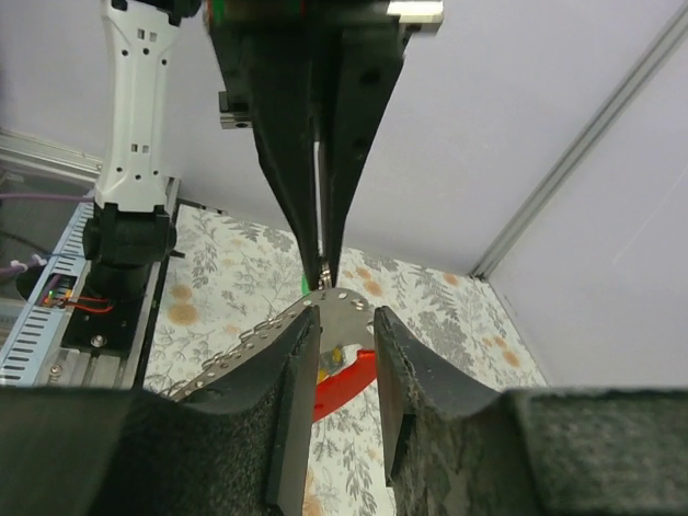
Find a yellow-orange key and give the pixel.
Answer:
(337, 353)

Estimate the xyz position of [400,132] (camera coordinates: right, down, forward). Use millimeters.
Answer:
(106, -236, 803)

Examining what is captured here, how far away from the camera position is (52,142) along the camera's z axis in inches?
28.05

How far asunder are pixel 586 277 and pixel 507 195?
242 millimetres

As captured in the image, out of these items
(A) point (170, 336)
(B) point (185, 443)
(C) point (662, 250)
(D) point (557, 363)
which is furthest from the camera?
(D) point (557, 363)

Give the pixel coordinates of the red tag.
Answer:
(348,381)

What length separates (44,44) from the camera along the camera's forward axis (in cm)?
62.3

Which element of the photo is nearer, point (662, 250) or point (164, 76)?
point (164, 76)

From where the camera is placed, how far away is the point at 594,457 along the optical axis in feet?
0.10

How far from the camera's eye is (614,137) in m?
0.82

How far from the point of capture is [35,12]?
0.60m

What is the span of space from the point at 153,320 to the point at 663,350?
0.76 metres

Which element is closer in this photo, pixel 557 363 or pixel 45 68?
pixel 45 68

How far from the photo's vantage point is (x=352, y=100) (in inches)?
5.94

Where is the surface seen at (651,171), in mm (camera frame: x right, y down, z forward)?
(542, -153, 741)

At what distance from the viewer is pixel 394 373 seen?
0.302 ft

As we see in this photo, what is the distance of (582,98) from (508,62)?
18.6 cm

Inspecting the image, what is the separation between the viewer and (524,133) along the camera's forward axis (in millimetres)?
848

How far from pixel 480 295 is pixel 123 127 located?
30.64 inches
